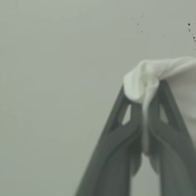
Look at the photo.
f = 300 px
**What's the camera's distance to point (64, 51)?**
496 millimetres

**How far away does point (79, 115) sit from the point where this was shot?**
515 millimetres

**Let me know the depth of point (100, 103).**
507 millimetres

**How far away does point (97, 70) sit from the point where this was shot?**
499 millimetres

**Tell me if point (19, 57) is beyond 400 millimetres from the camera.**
yes

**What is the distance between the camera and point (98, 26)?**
480 millimetres

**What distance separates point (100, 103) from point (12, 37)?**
175 millimetres

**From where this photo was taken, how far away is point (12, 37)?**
491 millimetres

